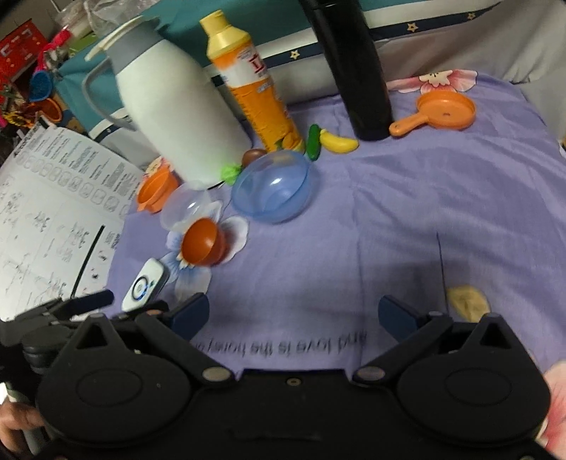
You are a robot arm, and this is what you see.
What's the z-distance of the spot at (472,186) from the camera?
24.2 cm

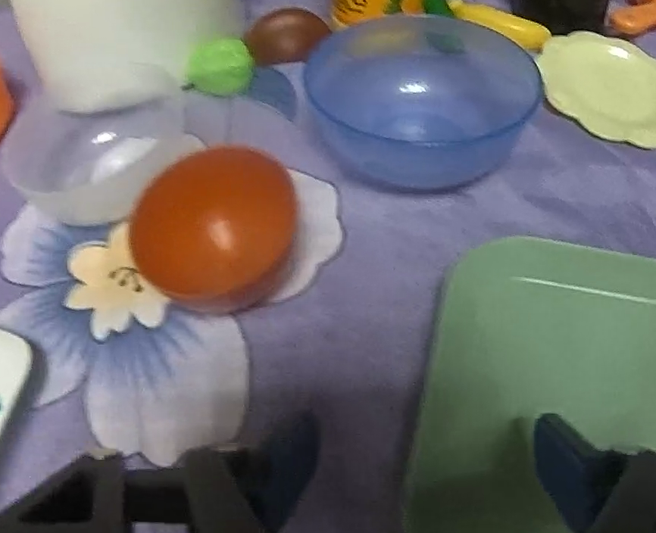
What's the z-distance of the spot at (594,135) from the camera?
26.4 cm

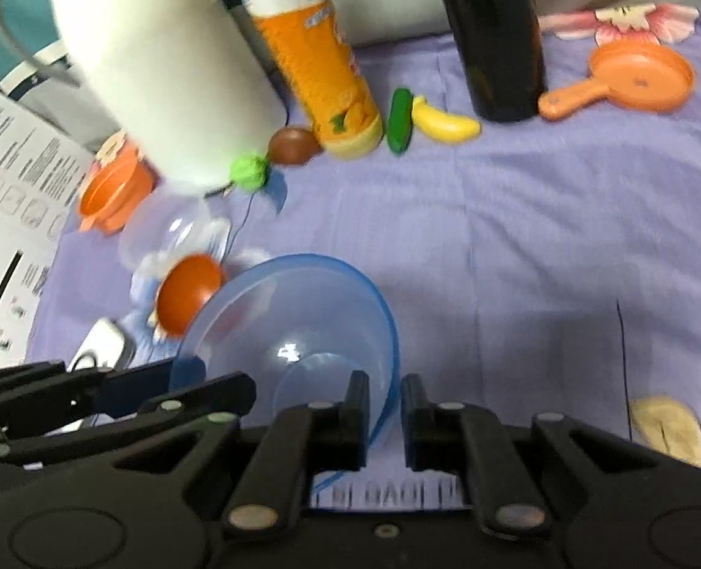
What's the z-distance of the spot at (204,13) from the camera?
31.2 cm

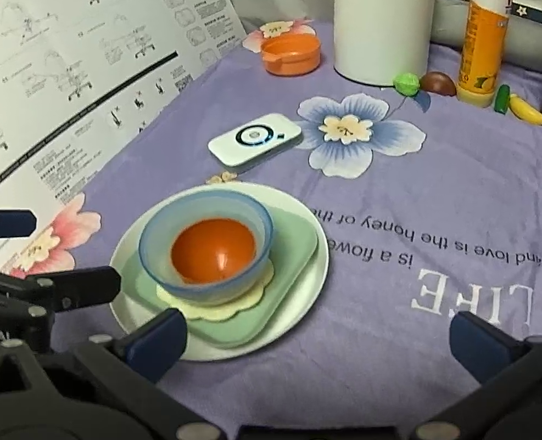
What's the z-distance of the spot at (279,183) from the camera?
42.2 cm

